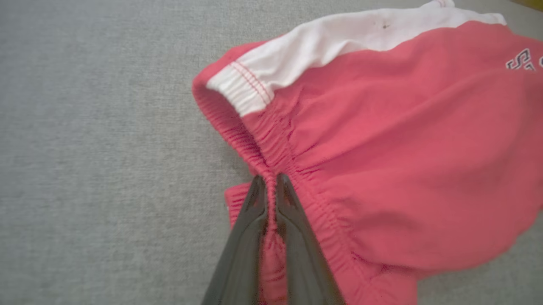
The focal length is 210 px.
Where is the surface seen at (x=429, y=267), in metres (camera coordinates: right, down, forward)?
(0.082, 0.054, 0.104)

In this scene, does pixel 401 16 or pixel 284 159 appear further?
pixel 401 16

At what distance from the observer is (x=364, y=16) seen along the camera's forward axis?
0.481 feet

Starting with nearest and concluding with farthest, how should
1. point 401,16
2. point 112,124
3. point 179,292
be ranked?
point 179,292
point 112,124
point 401,16

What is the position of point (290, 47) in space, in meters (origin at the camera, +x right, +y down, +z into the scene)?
(0.010, -0.060, 0.108)

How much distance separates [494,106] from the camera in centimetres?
13.4

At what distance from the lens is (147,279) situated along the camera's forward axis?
92mm

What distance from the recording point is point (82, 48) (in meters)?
0.129

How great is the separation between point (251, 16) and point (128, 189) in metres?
0.148

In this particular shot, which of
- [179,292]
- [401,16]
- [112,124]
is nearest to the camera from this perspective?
[179,292]

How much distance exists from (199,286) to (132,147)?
7.8 cm

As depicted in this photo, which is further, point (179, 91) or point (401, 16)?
point (401, 16)

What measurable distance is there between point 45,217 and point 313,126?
14.2 cm

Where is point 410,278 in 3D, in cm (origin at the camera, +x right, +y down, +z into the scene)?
(7.2, 6.0, 10.5)

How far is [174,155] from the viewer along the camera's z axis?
0.364 ft

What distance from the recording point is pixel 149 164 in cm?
10.8

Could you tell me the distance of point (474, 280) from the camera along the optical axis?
11.1 cm

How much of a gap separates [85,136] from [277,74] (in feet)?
0.353

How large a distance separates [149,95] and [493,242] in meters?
0.214

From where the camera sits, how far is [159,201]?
4.04 inches

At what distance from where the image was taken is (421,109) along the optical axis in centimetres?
12.8

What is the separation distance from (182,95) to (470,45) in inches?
8.64
